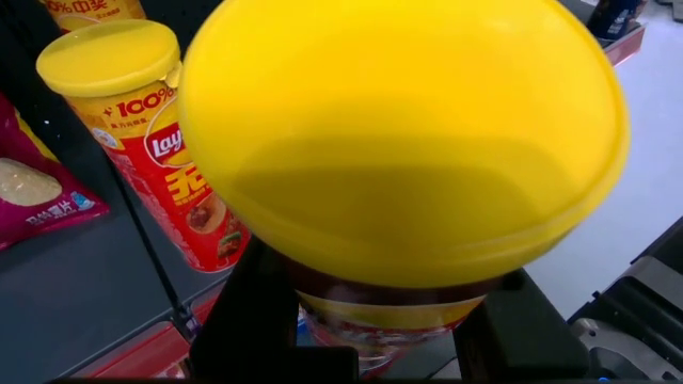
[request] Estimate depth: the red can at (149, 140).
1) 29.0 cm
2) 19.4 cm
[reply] 2)
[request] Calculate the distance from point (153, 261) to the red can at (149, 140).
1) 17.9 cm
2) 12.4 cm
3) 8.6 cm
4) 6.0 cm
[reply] 1)
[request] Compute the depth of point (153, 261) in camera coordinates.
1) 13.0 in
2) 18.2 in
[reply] 1)
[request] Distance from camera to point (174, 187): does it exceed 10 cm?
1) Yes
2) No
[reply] 1)
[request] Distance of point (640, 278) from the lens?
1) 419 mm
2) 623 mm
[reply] 1)
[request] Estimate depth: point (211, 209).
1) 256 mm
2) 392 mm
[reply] 1)
